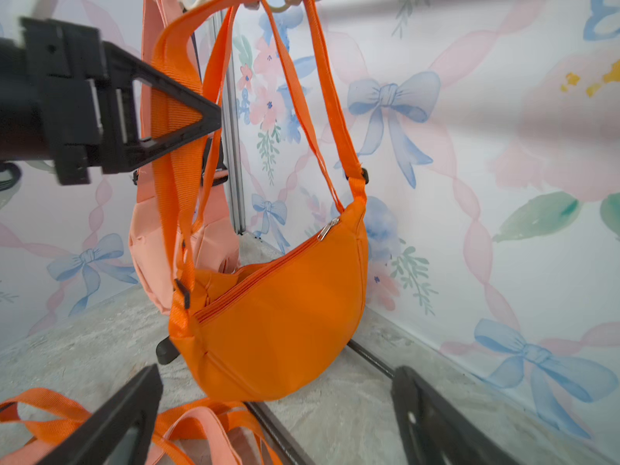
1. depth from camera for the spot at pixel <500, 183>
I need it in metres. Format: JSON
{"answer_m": 0.377}
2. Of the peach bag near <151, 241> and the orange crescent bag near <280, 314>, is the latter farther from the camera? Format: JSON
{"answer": false}
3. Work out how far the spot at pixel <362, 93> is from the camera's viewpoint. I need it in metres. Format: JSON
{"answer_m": 0.448}
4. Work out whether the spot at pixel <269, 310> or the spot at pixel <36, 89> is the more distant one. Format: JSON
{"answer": "spot at pixel <269, 310>"}
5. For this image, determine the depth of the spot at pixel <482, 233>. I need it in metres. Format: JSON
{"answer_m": 0.409}
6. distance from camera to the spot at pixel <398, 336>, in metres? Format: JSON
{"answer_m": 0.514}
